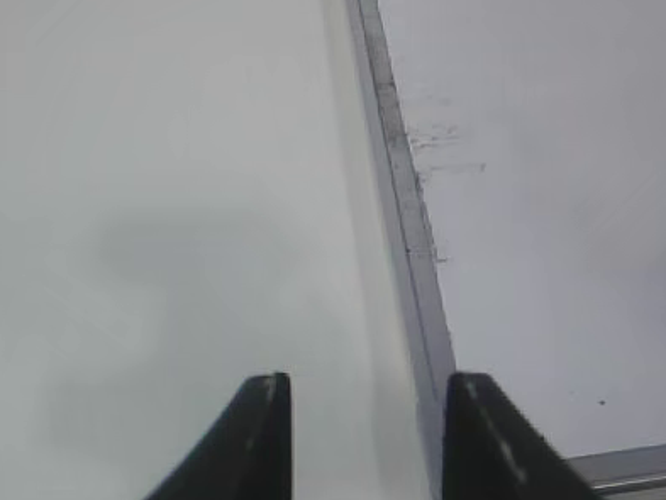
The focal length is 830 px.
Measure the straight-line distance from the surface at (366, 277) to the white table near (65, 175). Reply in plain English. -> Close to 6.8 inches.
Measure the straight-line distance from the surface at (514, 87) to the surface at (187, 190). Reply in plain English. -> Close to 6.8 inches.
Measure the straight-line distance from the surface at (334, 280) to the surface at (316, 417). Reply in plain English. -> Close to 2.6 inches.
